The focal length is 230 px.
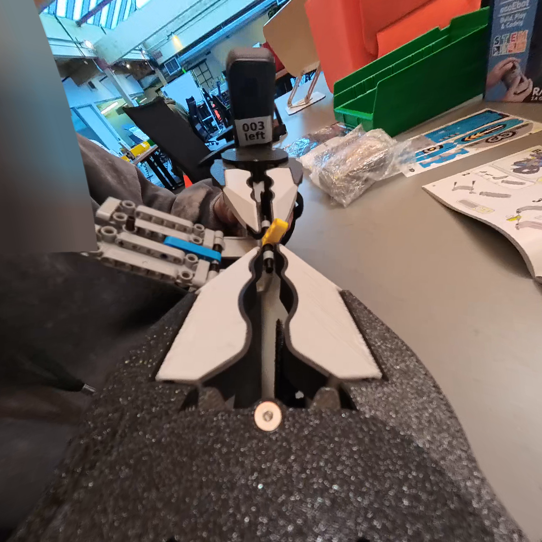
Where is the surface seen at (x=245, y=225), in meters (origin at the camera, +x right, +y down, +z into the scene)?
(-0.019, -0.034, 0.170)

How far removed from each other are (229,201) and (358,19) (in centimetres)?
65.7

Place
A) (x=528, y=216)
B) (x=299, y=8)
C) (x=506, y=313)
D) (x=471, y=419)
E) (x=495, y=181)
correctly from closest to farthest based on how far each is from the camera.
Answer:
(x=471, y=419) < (x=506, y=313) < (x=528, y=216) < (x=495, y=181) < (x=299, y=8)

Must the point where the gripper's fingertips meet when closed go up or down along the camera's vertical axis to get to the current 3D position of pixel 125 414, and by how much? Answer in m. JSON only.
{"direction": "down", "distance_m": 0.050}

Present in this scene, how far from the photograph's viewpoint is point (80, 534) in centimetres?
3.7

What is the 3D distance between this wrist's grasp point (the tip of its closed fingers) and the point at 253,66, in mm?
174

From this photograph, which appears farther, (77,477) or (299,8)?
(299,8)

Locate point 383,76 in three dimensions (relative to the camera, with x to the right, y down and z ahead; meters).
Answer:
(0.268, -0.462, 0.541)

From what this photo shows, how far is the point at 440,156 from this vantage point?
34.3cm

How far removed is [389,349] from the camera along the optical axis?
71 millimetres

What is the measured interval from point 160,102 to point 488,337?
163.5 cm

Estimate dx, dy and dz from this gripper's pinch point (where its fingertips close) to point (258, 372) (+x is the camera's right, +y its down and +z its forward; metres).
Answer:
(-0.011, 0.110, 0.061)

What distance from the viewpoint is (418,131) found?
1.399 feet

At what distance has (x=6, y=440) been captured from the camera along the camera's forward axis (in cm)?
15.9

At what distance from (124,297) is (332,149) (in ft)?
1.457

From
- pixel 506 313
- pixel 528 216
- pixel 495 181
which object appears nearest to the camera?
pixel 506 313

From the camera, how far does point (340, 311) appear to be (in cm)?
8.5

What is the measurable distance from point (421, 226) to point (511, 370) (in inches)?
6.54

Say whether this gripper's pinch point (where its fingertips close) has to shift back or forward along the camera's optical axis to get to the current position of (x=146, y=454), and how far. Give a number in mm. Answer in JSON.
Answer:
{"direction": "back", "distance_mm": 107}

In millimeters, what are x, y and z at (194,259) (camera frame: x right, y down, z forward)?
(-48, -7, 144)

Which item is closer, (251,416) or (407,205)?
(251,416)

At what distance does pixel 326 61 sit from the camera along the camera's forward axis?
0.762 metres

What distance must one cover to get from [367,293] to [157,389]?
215 mm

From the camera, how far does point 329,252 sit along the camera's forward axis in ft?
0.972

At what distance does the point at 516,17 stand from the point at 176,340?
56.6 cm

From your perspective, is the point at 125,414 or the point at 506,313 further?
the point at 506,313

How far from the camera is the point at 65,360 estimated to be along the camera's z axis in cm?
21.5
